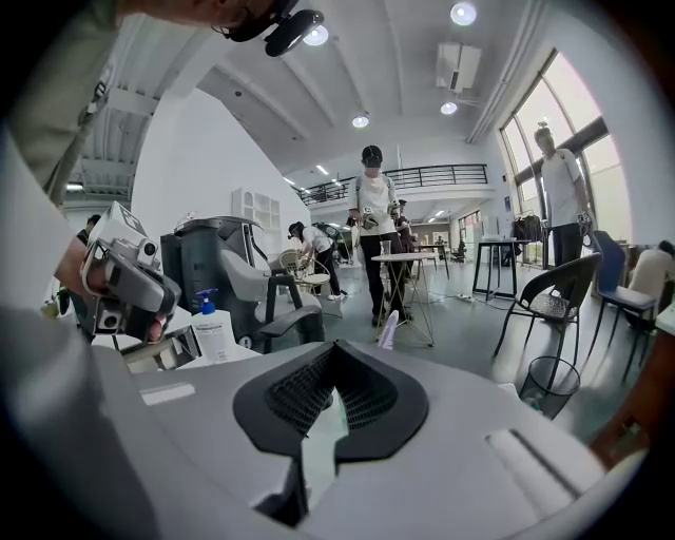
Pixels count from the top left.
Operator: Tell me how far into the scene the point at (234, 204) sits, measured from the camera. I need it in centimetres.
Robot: 232.7cm
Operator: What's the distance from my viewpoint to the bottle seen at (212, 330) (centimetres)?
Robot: 28.6cm
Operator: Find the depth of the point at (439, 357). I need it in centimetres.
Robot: 88.5cm
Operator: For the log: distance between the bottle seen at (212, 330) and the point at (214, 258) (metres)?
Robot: 0.913m
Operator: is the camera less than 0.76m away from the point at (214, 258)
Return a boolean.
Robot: false
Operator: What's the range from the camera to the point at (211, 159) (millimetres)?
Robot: 1837mm
